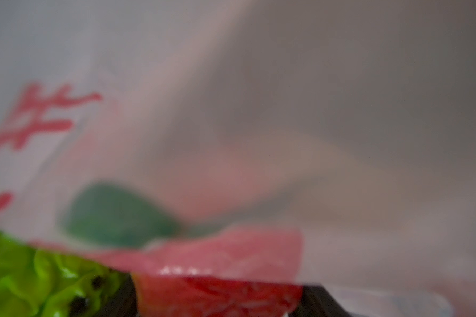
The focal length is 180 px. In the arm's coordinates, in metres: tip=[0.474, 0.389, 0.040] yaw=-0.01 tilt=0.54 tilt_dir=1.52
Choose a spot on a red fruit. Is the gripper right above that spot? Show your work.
Red fruit: pixel (168, 296)
Going straight down, the gripper lands at: (226, 247)
Offset right in the image ≈ -0.021 m
Offset up in the image ≈ 0.003 m
Image right, in the arm's axes = (cos(yaw), sin(yaw)) = (cos(-0.01), sin(-0.01)) = (1.000, -0.010)
Image up, in the arm's axes = (-sin(yaw), cos(yaw)) = (0.010, 1.000)
Move = offset right × image right + offset up × image up = -0.021 × (1.000, -0.010) + 0.003 × (0.010, 1.000) = (-0.021, 0.003) m
Goal = tip + move = (0.474, 0.389) + (-0.021, 0.003) = (0.453, 0.392) m
Length of the move = √((-0.021)² + 0.003²) = 0.021 m
Lined up (within 0.02 m)? 0.021 ≥ 0.02, so no
